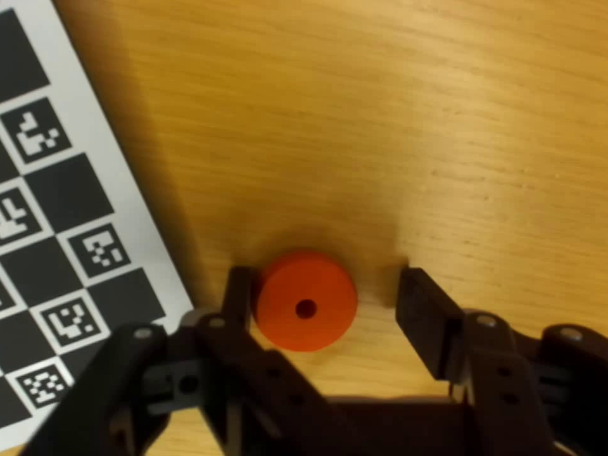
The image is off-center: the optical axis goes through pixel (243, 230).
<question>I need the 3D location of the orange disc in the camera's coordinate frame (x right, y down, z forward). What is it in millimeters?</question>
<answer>[22, 23, 161]</answer>
